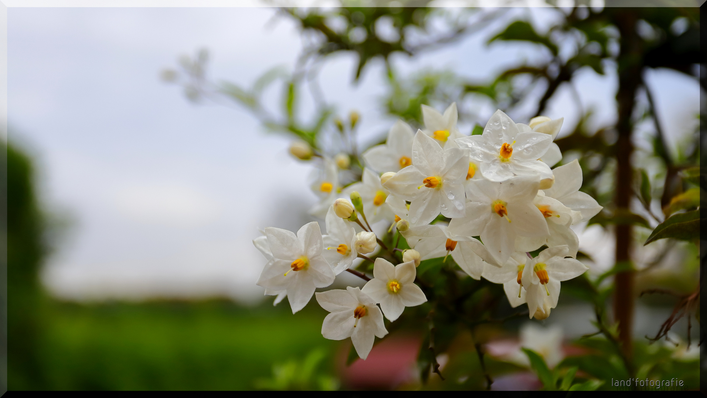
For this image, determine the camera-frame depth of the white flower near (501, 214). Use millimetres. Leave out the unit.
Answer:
115
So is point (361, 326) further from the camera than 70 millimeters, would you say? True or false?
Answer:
True.
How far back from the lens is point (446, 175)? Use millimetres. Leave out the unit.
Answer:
122
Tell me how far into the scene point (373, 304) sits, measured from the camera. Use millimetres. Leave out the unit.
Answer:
126
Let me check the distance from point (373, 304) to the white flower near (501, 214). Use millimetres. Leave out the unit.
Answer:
41
